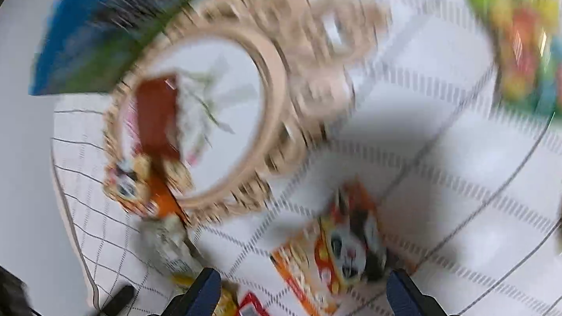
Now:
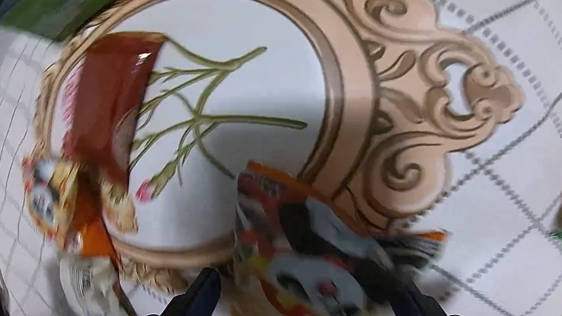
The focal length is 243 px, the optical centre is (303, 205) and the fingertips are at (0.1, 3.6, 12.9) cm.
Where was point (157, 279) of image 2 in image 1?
[210, 215]
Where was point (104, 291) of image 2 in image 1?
[177, 242]
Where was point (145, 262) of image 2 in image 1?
[201, 206]
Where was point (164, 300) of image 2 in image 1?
[218, 233]
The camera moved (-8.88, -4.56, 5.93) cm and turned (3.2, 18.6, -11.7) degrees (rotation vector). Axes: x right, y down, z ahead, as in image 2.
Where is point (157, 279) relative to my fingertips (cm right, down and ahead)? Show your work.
Same point in image 1: (210, 215)
Lens distortion: too large to triangulate
Estimated depth ≈ 11.3 cm
Right of the camera ≈ -8.1 cm
Down from the camera ≈ 4.2 cm
Offset = (right, down, depth) - fingertips = (-8.1, 4.2, 11.3) - (0.1, 3.6, 12.9) = (-8.2, 0.6, -1.6) cm
Would the fingertips close on that exact spot? no
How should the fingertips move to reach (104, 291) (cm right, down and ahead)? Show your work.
Same point in image 1: (177, 242)
Lens distortion: too large to triangulate
Estimated depth ≈ 13.0 cm
Right of the camera ≈ -15.2 cm
Down from the camera ≈ 6.6 cm
Offset = (right, down, depth) - fingertips = (-15.2, 6.6, 13.0) - (0.1, 3.6, 12.9) = (-15.3, 3.0, 0.1) cm
Would the fingertips close on that exact spot? no
